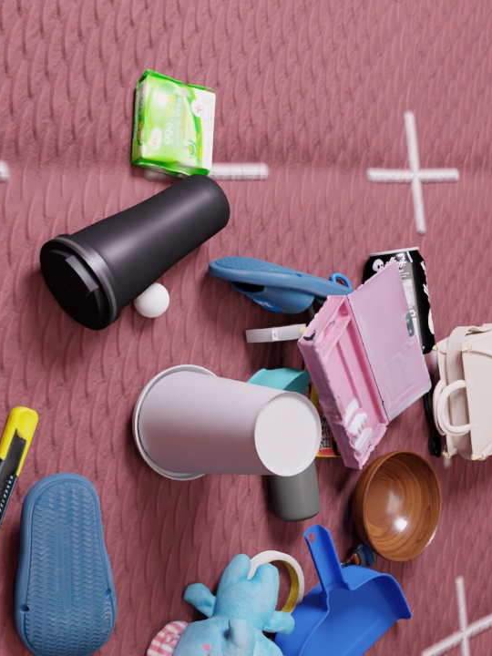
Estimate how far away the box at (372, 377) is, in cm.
106.6
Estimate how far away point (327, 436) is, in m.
1.093
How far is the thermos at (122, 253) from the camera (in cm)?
91.4
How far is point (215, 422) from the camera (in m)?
0.830
